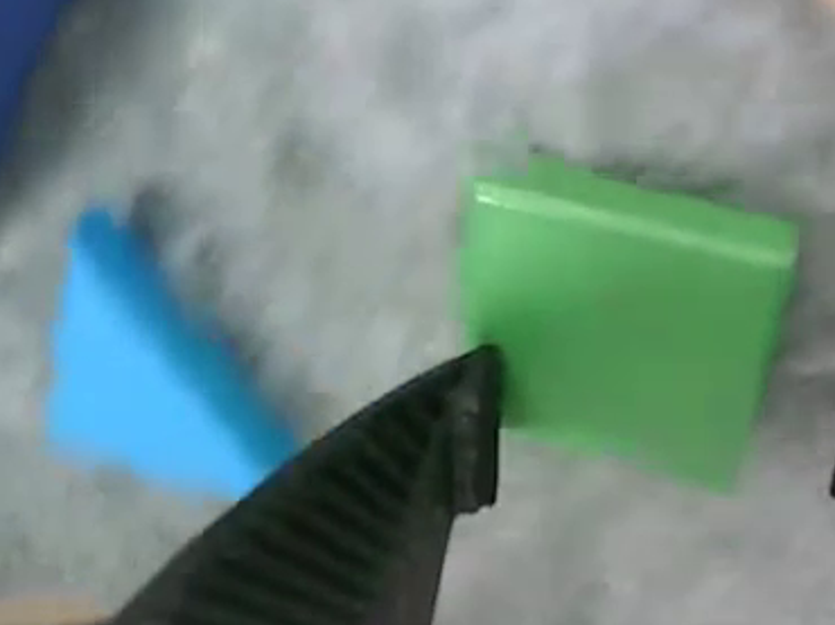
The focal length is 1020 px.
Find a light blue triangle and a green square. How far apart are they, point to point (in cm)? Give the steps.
Light blue triangle: pixel (150, 398), depth ~ 12.2 cm
Green square: pixel (633, 303), depth ~ 11.0 cm
Gap in the image plane ~ 5.8 cm
Depth gap = 12.2 - 11.0 = 1.2 cm
Total distance = sqrt(gap in the image plane**2 + depth gap**2) = sqrt(5.8**2 + 1.2**2) = 5.9 cm
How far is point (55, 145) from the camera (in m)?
0.116
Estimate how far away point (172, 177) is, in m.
0.117
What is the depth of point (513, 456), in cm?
13.5
